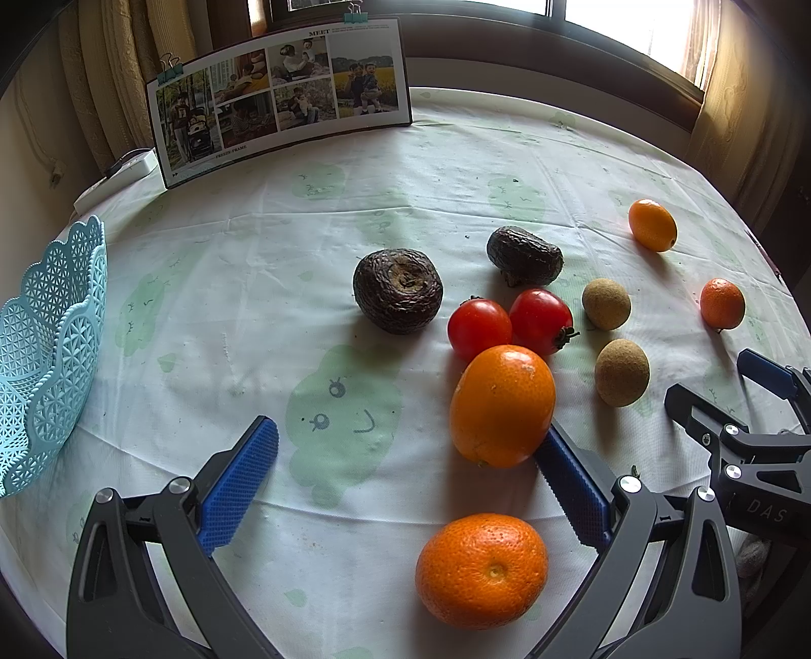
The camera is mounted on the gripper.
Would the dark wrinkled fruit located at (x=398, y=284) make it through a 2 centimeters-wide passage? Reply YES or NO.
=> NO
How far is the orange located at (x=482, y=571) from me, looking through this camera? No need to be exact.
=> It's roughly 6 centimeters from the lens.
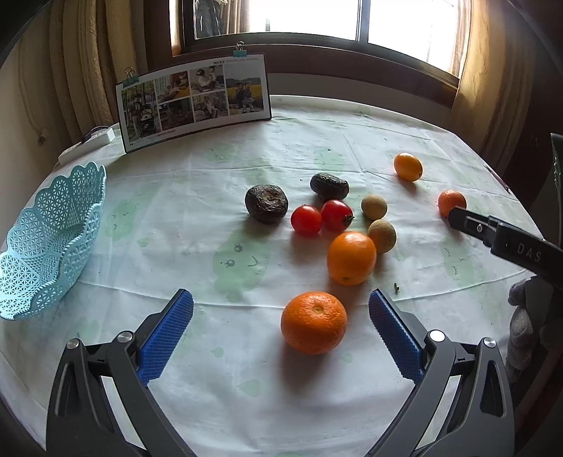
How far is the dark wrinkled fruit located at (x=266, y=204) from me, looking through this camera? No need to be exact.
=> It's roughly 19 centimeters from the lens.
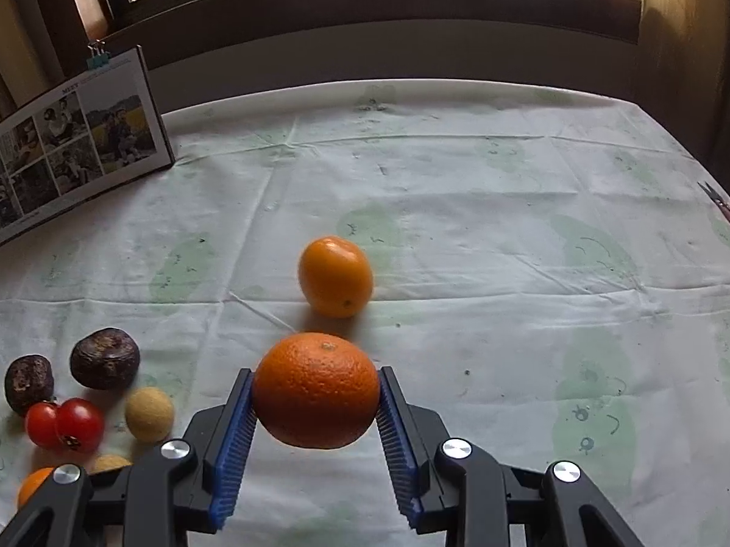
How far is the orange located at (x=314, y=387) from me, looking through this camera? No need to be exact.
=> It's roughly 10 centimeters from the lens.
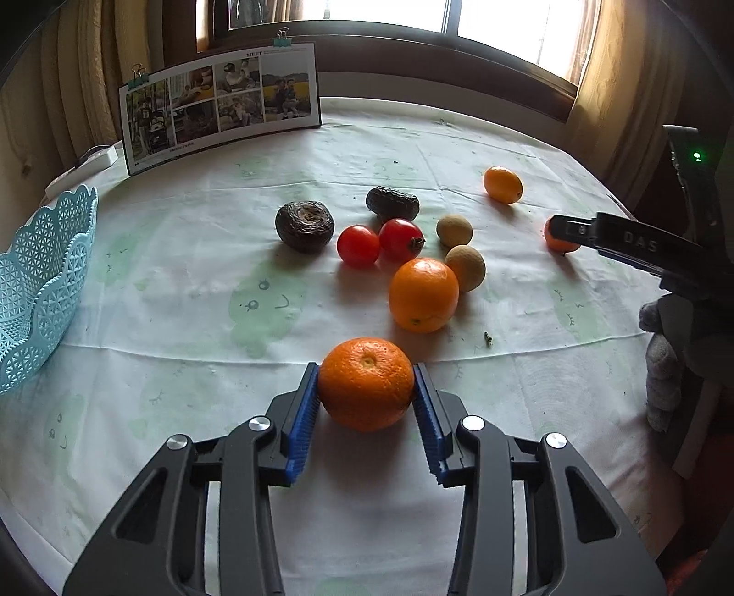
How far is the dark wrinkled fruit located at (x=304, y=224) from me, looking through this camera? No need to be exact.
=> It's roughly 17 centimeters from the lens.
